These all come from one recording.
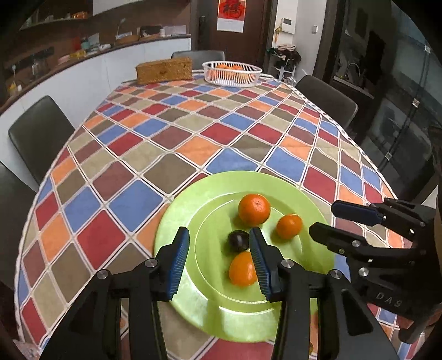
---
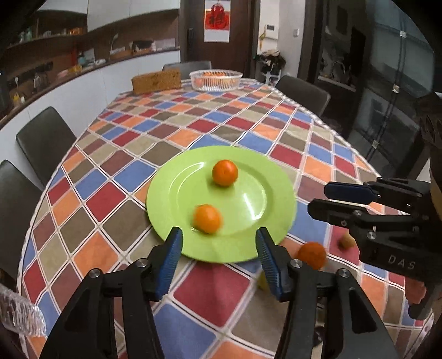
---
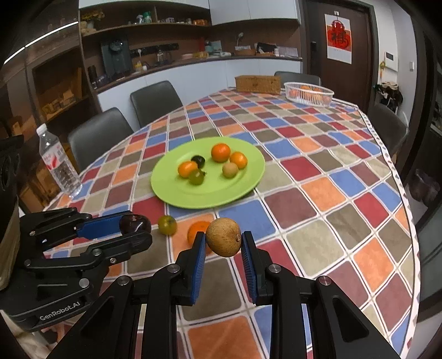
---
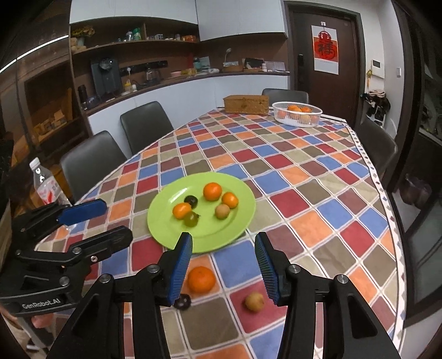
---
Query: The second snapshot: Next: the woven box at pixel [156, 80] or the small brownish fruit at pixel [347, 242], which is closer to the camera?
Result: the small brownish fruit
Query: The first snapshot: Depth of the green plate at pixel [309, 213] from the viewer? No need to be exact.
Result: 212 mm
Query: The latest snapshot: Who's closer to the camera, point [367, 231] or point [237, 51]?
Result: point [367, 231]
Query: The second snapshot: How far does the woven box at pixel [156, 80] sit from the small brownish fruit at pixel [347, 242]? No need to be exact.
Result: 932 mm
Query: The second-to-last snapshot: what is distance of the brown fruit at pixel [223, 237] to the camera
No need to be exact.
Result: 108 mm
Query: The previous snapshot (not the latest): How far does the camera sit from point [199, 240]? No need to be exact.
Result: 106 mm
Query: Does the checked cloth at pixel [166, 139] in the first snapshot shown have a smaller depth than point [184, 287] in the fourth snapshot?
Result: no
